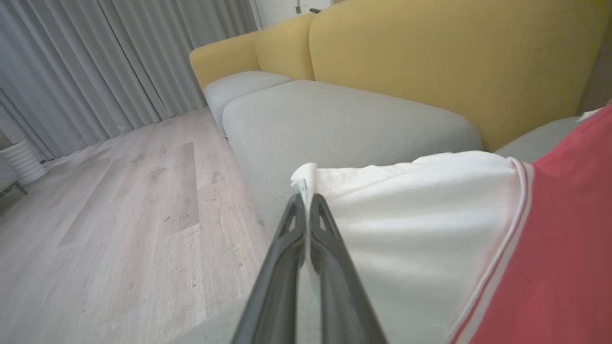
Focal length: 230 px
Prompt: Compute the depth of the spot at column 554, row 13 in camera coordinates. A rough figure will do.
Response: About 427 mm.

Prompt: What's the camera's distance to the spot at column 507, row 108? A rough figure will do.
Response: About 551 mm.

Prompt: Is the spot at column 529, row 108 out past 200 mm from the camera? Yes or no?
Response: Yes.

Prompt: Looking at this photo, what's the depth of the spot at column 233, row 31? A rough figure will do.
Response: About 2880 mm.

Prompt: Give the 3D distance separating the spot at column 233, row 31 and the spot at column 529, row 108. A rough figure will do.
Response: About 3255 mm.

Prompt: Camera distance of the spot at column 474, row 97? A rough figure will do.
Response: About 599 mm.

